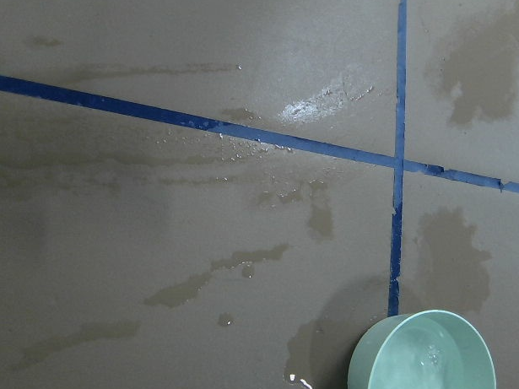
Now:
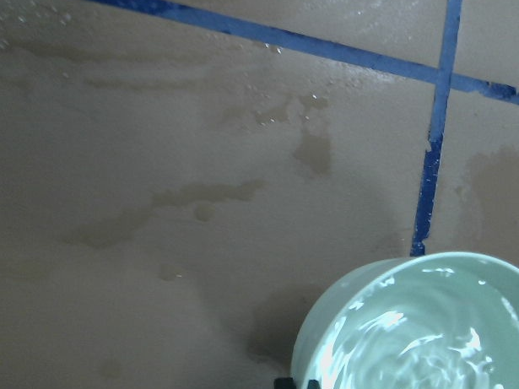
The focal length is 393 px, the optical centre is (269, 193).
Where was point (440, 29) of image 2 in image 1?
[393, 130]
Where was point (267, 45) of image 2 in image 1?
[284, 147]
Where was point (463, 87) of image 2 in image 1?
[411, 169]
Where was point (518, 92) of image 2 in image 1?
[445, 170]
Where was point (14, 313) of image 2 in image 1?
[111, 366]
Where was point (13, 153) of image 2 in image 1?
[107, 238]
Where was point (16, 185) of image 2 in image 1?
[110, 263]
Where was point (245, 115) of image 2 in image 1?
[272, 198]
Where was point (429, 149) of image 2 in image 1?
[394, 213]
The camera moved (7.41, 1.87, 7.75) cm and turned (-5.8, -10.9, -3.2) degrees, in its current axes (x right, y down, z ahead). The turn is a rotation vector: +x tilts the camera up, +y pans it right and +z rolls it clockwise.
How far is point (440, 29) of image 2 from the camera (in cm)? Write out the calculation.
In image 1: (393, 130)
Lens distortion: small
With the camera's turn undone = (393, 130) rotated by (5.8, 10.9, 3.2) degrees = (491, 91)
Shift in y = 91 − 29 = 62 px
Pixels from centre = 91 − 193 = -102 px
Depth = (focal length × move down − pixels from centre × move ahead) / shift = (393 × 1.87 − (-102) × 7.75) / 62 = (734.91 − (-790.5)) / 62 = 1525.41 / 62 = 24.6 cm
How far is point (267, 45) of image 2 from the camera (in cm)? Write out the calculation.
In image 1: (284, 147)
Lens distortion: small
With the camera's turn undone = (284, 147) rotated by (5.8, 10.9, 3.2) degrees = (365, 107)
Shift in x = 365 − 267 = 98 px
Pixels from centre = 365 − 269 = 96 px
Depth = (focal length × move right − pixels from centre × move ahead) / shift = (393 × 7.41 − 96 × 7.75) / 98 = (2912.13 − 744) / 98 = 2168.13 / 98 = 22.1 cm
